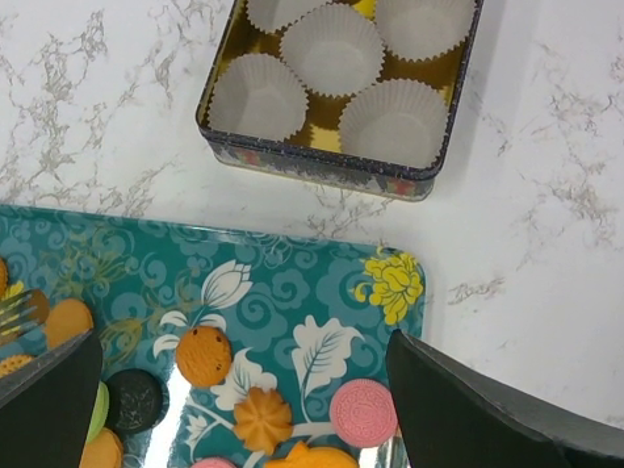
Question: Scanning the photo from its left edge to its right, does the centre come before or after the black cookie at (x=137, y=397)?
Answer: after

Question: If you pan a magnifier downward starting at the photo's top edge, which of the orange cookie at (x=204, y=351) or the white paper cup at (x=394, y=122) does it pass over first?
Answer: the white paper cup

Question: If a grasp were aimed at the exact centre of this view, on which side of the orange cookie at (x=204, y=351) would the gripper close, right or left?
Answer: right

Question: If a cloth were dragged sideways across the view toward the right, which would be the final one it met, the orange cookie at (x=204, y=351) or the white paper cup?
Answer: the white paper cup

